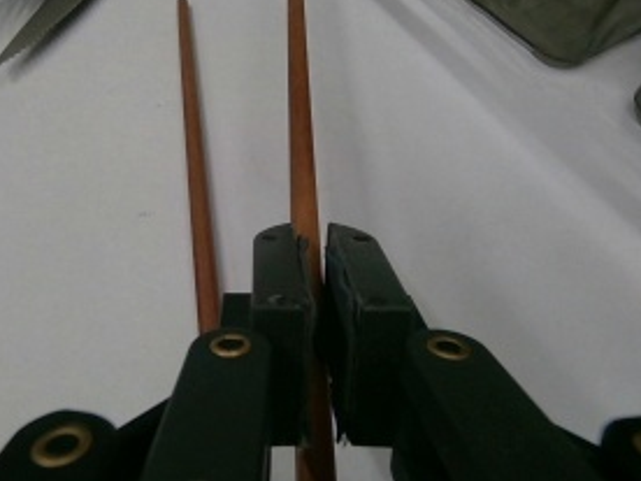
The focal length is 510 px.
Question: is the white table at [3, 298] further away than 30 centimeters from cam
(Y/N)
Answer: N.

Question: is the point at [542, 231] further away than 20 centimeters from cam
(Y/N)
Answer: N.

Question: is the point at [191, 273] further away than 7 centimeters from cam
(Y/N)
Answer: Y.

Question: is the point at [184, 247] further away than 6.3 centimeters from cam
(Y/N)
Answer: Y.

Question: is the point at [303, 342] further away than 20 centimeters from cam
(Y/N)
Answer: N.

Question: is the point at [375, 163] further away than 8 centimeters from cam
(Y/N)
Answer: Y.

